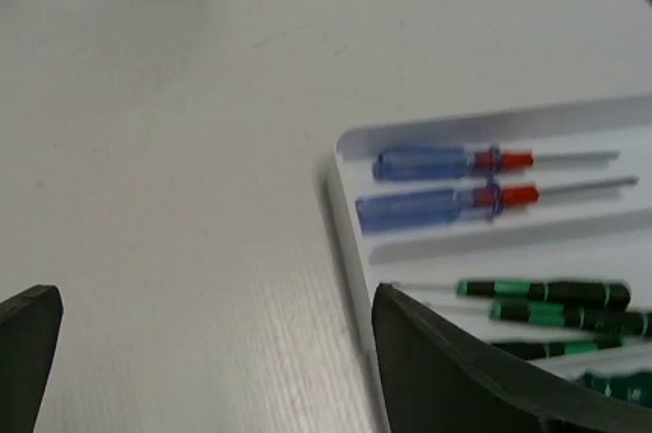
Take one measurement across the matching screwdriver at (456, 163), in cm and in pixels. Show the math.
Actual size ≈ 16.0 cm
Edge pixels: (373, 163), (601, 163)
Size in pixels = 601 − 373 = 228 px
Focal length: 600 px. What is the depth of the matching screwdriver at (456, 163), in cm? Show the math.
Depth = focal length × actual size ÷ size in pixels = 600 × 16.0 ÷ 228 = 42.1 cm
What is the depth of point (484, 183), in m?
0.399
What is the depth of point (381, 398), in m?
0.345
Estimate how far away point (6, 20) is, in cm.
47.2
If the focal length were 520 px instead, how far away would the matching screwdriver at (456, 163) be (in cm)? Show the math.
Depth = focal length × actual size ÷ size in pixels = 520 × 16.0 ÷ 228 = 36.5 cm
